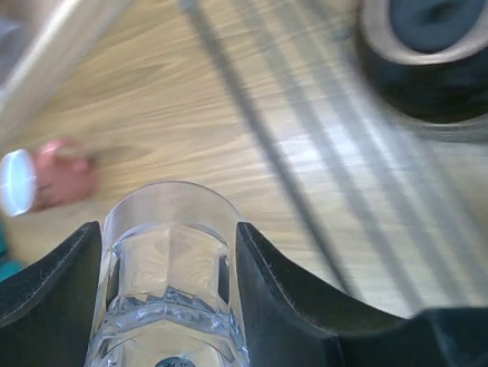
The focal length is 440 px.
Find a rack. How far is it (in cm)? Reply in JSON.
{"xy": [273, 127], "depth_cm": 33.8}
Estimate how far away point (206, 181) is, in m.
0.390
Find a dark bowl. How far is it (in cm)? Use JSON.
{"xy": [451, 10], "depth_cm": 17.5}
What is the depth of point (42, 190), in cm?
45.5
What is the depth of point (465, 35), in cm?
17.2
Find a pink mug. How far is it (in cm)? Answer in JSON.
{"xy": [40, 177], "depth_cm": 45.1}
